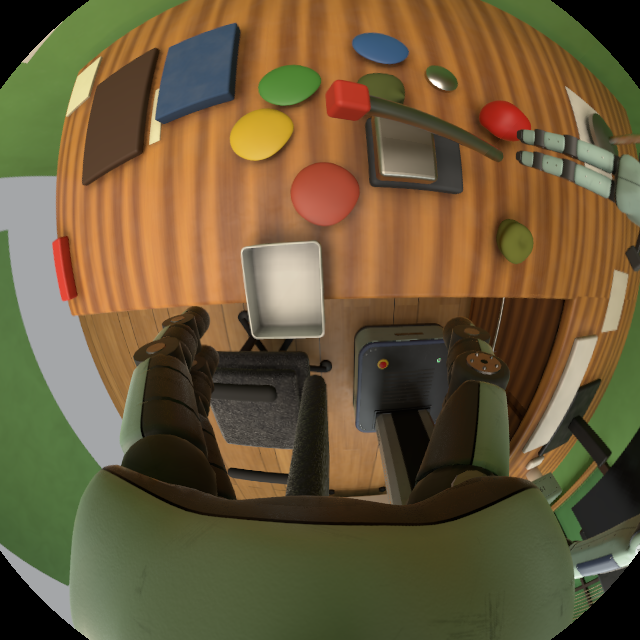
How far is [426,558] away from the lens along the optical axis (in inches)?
0.65

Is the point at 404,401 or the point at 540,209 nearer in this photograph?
the point at 540,209

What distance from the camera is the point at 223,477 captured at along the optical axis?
6.7 cm

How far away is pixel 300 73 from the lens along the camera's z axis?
0.810 ft

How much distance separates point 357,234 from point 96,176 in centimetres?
60.6

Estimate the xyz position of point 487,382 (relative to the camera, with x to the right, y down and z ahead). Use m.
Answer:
(0.064, 0.024, 0.073)

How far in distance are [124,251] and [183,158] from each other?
0.239 metres

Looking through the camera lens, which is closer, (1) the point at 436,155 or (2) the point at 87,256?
(1) the point at 436,155

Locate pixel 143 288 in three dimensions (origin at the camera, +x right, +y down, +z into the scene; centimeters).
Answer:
(-38.0, -6.8, 41.1)

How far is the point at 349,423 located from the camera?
1.466m

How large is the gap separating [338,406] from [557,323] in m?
1.245

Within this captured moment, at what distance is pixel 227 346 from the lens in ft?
4.248

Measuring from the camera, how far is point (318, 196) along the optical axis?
1.077 ft

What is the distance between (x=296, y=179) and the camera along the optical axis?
0.325 m

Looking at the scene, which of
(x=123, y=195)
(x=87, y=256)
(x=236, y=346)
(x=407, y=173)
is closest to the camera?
(x=407, y=173)

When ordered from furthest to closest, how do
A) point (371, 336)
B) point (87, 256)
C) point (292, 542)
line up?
point (371, 336), point (87, 256), point (292, 542)

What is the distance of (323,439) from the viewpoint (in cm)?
48.3

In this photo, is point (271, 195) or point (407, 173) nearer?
point (407, 173)

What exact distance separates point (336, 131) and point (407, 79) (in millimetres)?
189

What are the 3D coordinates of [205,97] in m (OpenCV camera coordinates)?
(-0.197, -0.382, 0.245)

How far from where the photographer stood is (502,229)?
317 mm

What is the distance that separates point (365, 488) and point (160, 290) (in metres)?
2.256

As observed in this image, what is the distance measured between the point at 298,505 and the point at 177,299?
48.4 cm
